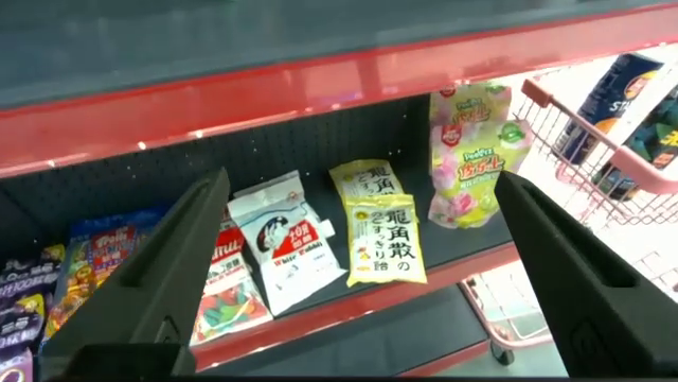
Less than 30 centimetres from the camera: is that where the spot at pixel [478, 266] is? Answer: nope
In terms of distance to the camera, which is greater: the spot at pixel [512, 48] or the spot at pixel [598, 152]? Answer: The farther one is the spot at pixel [598, 152].
What's the depth of the spot at pixel [24, 16] in this frame in centimetres? Answer: Its depth is about 32.9 centimetres.
From the camera, how far is the spot at pixel [531, 239] in centimetres? Answer: 10.6 centimetres, roughly.
Camera distance of the spot at pixel [67, 221] in centimetres? Answer: Approximately 61.9 centimetres.
Depth reading at the spot at pixel [516, 82] in centimetres? Answer: Roughly 68.3 centimetres.
How far do you reckon the spot at pixel [598, 152] is from the spot at pixel [516, 82] in centimetres? Answer: roughly 19.6 centimetres
Between the spot at pixel [24, 16] and the spot at pixel [478, 266], how far is it in centimetres? Answer: The distance is about 70.5 centimetres.
